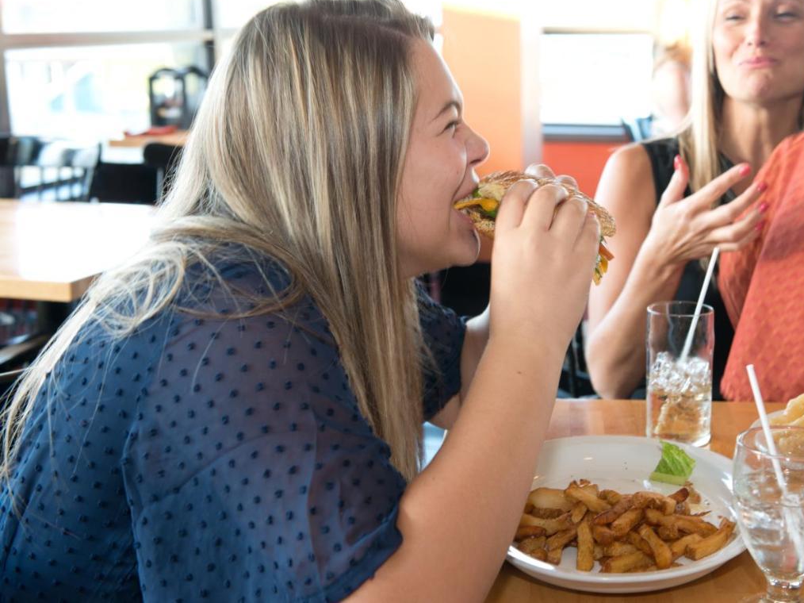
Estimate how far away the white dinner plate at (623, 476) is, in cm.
131.3
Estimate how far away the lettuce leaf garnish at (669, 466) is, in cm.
127.9
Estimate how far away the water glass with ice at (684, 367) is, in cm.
144.6
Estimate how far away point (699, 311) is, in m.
1.444
